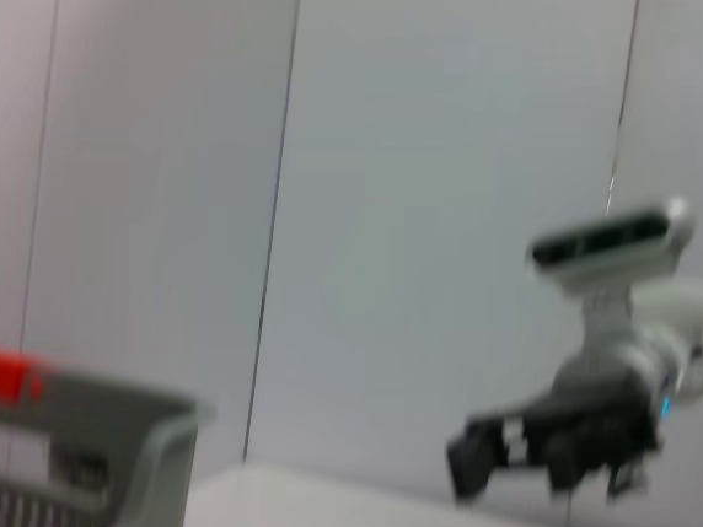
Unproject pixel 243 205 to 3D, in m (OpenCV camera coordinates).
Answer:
(-0.124, -0.067, 0.862)

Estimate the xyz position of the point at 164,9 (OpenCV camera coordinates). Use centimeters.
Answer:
(-16.7, -22.7, 67.7)

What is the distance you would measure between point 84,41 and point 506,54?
0.476 meters

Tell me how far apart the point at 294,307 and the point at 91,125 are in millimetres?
388

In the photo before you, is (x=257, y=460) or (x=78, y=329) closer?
(x=78, y=329)

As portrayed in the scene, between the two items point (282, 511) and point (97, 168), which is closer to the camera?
point (97, 168)

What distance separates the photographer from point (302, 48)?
92.5cm

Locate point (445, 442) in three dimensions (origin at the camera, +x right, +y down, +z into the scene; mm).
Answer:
(111, 213, 885)

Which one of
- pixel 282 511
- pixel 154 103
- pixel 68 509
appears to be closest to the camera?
pixel 68 509

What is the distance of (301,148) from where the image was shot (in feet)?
3.043

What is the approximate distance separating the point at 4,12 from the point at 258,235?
42.9 centimetres

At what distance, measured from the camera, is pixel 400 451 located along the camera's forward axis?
2.947ft

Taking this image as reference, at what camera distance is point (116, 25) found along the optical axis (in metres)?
0.622

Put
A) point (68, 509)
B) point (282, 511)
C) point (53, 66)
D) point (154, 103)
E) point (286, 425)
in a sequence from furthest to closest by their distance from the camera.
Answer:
point (286, 425) > point (282, 511) > point (154, 103) > point (53, 66) > point (68, 509)

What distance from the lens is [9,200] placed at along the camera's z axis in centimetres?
54.3

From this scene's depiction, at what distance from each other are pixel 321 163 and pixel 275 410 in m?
0.314

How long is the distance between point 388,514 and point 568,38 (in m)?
0.564

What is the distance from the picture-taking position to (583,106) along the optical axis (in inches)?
33.14

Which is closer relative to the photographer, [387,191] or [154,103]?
[154,103]

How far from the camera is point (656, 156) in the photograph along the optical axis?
826mm

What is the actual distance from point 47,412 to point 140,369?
31.6cm

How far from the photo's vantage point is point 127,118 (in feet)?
2.129

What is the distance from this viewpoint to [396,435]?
35.42 inches
